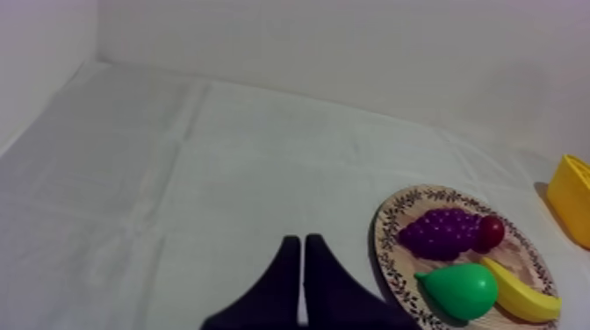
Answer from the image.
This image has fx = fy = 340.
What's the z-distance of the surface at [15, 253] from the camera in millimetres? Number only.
247
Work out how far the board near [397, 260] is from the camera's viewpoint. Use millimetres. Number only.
374
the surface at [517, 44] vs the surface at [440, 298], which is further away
surface at [517, 44]
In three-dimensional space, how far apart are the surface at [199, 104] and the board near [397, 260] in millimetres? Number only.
402
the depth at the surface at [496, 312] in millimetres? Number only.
341
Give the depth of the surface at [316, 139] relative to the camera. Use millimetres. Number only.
563
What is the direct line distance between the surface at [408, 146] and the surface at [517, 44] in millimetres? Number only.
397
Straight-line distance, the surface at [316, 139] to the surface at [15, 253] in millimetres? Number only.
467
